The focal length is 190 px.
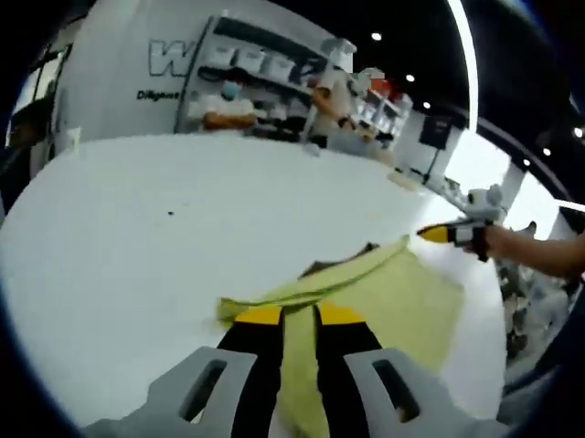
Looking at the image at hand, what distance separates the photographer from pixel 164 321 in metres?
0.121

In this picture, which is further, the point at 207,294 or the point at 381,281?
the point at 381,281

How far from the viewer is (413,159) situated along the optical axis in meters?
4.207

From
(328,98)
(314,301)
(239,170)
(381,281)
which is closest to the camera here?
(314,301)

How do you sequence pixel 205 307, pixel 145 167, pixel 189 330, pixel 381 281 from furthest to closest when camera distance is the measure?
pixel 145 167, pixel 381 281, pixel 205 307, pixel 189 330

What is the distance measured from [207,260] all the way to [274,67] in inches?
84.26

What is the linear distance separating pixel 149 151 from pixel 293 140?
2069 millimetres

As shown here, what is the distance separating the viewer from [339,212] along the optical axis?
1.371 feet

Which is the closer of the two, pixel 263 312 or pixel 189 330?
pixel 263 312

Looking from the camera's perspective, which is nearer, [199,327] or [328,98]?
[199,327]

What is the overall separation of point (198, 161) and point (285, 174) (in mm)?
238

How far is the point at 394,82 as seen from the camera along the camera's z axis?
3.333 m

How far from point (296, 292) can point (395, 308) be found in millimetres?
135

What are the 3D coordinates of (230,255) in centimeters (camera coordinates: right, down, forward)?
(-7.8, 4.4, 21.7)

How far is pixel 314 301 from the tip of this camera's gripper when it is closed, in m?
0.076

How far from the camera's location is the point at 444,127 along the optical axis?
1354 millimetres

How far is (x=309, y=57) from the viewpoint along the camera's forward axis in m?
1.916

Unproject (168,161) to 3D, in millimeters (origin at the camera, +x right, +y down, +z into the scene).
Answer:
(-319, -142, 392)

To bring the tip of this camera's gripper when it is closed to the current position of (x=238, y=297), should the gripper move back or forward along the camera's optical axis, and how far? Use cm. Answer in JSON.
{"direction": "forward", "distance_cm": 5.0}

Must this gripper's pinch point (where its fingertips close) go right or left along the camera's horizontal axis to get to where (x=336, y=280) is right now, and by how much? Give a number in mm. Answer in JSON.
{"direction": "right", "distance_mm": 49}

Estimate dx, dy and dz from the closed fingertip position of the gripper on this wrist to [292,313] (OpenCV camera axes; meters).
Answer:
(-0.001, 0.040, 0.046)

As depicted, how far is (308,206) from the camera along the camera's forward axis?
39.2 centimetres

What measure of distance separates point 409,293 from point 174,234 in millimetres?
335

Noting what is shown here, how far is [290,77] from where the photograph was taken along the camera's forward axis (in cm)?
227.9

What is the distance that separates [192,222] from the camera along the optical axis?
0.244m

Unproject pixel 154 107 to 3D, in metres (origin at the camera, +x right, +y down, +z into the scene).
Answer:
(-1.633, -1.279, 1.489)

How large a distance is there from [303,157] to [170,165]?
1.788 feet
